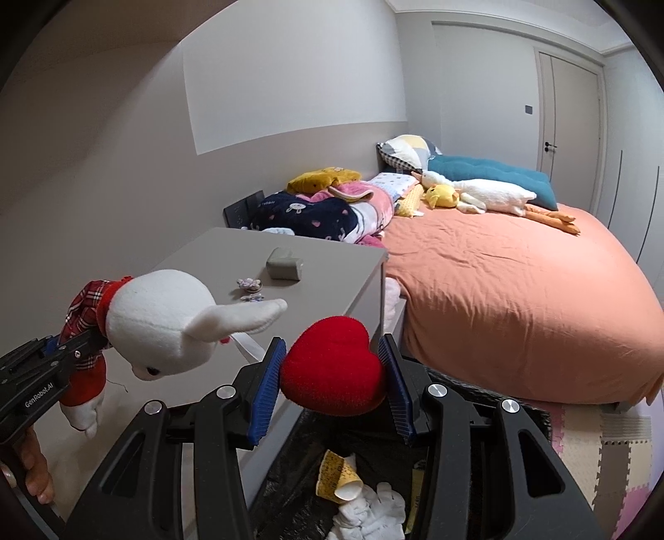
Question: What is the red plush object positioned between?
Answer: It is between the two jaws of the black gripper.

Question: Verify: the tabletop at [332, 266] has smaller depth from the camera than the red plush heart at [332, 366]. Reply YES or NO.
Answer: NO

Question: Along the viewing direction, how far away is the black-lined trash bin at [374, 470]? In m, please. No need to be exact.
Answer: Approximately 0.37 metres

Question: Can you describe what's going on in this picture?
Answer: In a bedroom with an orange-covered bed, a black gripper holds a red plush object above a bin lined with black plastic, while a white stuffed toy in red plaid is held up at the left.

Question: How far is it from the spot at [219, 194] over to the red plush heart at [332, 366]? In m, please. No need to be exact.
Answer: Approximately 0.72 metres

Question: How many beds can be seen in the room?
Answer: There is one bed.

